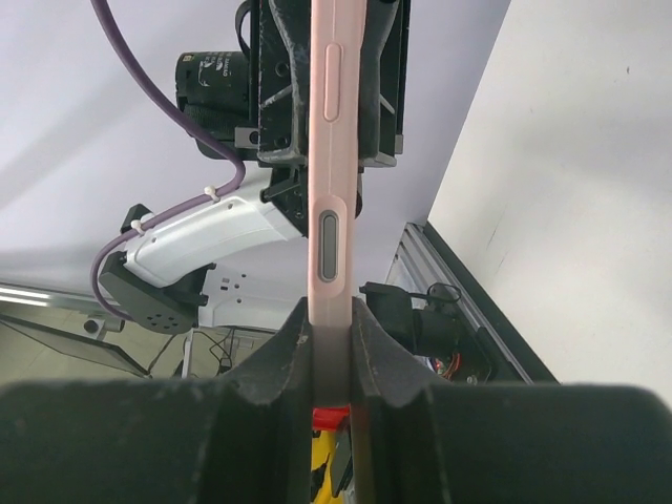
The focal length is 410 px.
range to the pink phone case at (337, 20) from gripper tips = 9.1 centimeters
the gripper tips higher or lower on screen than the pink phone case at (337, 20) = lower
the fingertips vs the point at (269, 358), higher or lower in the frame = higher
